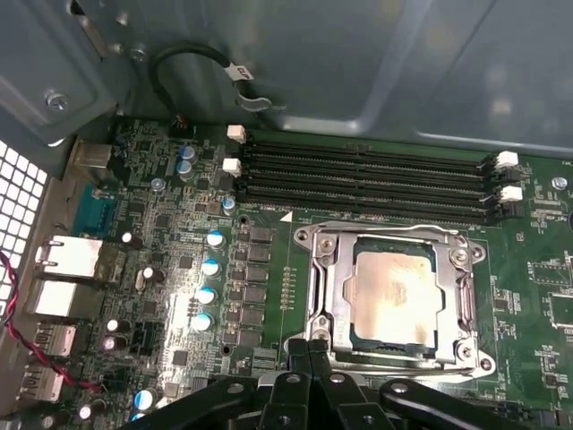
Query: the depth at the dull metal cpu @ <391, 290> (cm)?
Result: Somewhere near 17.4 centimetres.
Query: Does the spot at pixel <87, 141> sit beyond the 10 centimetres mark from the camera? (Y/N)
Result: Y.
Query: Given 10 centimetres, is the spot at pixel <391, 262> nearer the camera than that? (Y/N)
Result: N.
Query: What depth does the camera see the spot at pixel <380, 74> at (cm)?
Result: Estimated at 16.3 centimetres.
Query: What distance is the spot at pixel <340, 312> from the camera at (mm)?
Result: The camera is 171 millimetres from the spot at pixel <340, 312>.
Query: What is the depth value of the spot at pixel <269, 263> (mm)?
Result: About 184 millimetres from the camera.
